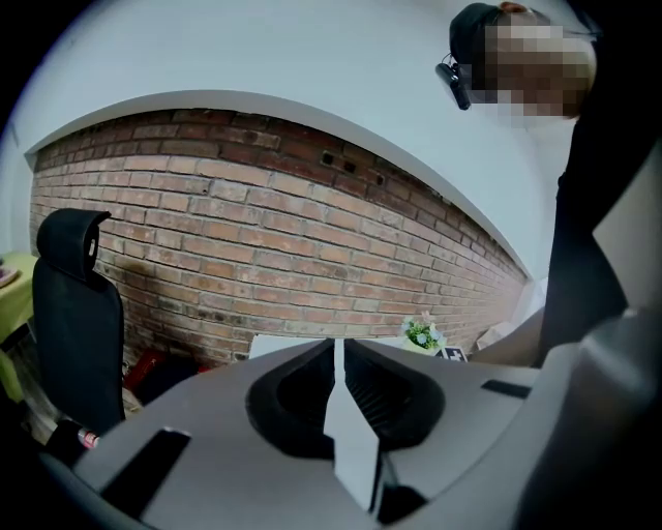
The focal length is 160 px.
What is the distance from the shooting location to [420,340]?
1.631ft

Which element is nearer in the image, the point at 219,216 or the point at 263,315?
the point at 219,216

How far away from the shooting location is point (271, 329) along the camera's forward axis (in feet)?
1.721

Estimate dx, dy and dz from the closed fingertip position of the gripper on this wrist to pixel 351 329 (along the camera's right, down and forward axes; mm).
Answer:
(68, 225, 511)

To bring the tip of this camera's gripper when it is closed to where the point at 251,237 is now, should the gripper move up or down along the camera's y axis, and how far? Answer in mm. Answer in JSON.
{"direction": "up", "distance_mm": 132}

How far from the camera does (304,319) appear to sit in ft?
1.806

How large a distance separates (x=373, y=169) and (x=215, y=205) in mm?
526

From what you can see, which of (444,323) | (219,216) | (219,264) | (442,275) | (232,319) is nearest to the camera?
(219,216)

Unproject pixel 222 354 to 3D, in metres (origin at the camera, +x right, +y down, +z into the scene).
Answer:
(-0.437, 0.363, 0.492)

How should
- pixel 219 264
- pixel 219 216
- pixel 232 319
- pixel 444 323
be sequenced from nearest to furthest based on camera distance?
pixel 219 216 → pixel 219 264 → pixel 232 319 → pixel 444 323

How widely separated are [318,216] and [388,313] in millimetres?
506

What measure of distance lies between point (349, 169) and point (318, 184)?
119 millimetres

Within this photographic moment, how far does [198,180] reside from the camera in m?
0.349

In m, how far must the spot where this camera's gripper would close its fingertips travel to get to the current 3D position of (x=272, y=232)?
0.420

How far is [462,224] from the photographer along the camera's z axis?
678 millimetres

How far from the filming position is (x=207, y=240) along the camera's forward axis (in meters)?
0.401

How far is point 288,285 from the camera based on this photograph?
1.654ft

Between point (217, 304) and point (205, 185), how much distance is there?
0.385 m

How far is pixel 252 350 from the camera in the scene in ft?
1.397

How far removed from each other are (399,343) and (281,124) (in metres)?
0.976

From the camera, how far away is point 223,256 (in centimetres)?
42.6

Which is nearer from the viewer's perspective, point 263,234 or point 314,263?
point 263,234

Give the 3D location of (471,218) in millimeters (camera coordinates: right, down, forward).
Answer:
(778, -251, 691)

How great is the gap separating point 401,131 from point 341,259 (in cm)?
43.4

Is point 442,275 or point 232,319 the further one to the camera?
point 442,275

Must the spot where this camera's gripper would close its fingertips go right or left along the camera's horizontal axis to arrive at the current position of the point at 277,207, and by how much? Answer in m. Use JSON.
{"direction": "left", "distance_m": 0.174}

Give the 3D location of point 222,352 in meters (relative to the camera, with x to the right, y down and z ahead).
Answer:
(-0.434, 0.352, 0.490)
